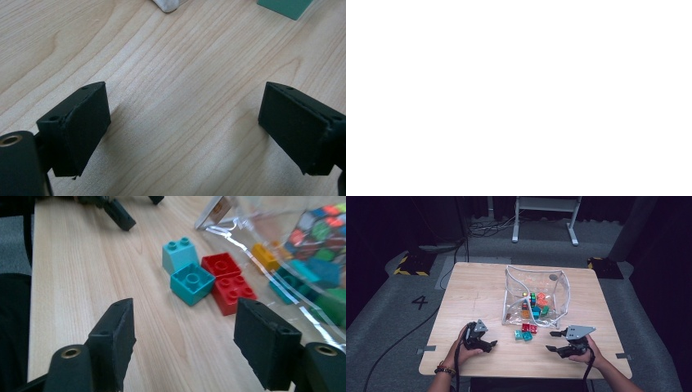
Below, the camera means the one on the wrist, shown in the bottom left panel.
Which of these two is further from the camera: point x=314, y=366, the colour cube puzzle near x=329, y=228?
colour cube puzzle near x=329, y=228
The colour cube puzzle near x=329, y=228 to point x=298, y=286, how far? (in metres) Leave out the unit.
0.07
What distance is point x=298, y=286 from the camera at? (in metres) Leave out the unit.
0.20
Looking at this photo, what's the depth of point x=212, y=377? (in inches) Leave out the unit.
6
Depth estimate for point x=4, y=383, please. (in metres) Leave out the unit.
0.18
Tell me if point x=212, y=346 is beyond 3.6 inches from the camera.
yes
